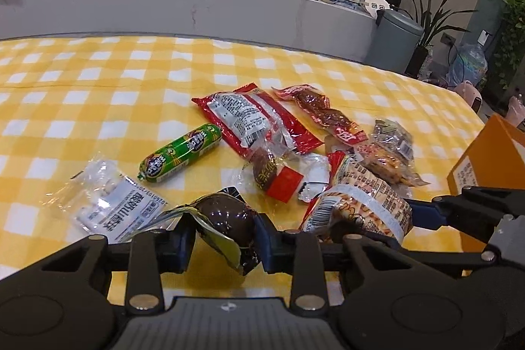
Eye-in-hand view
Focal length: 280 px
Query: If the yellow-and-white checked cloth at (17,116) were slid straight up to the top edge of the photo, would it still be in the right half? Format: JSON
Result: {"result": "no"}
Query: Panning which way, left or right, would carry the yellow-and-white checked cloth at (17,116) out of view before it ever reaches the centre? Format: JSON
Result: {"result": "right"}
